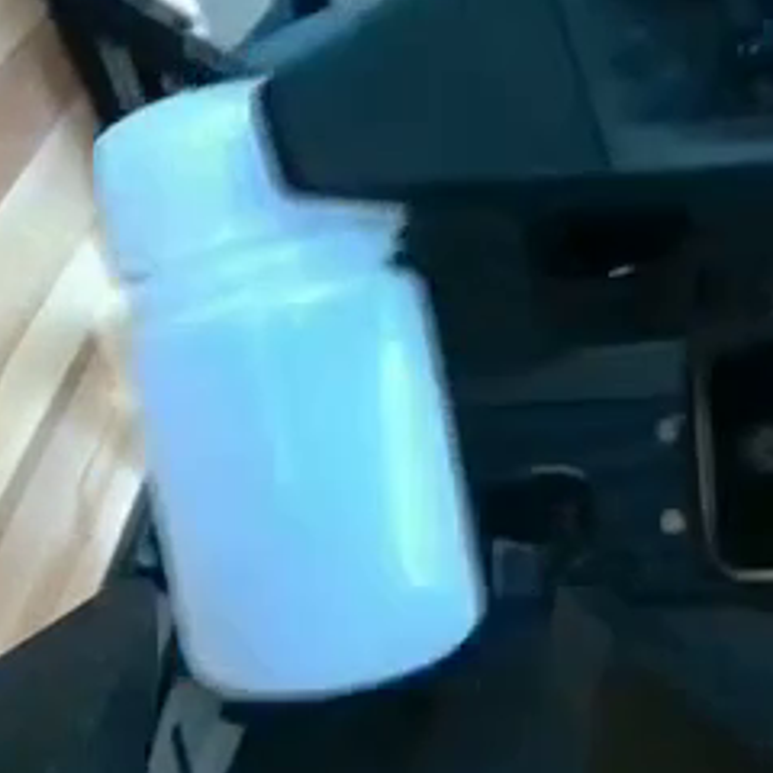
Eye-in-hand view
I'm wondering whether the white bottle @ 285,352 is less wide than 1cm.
No
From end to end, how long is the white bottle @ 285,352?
6.4cm
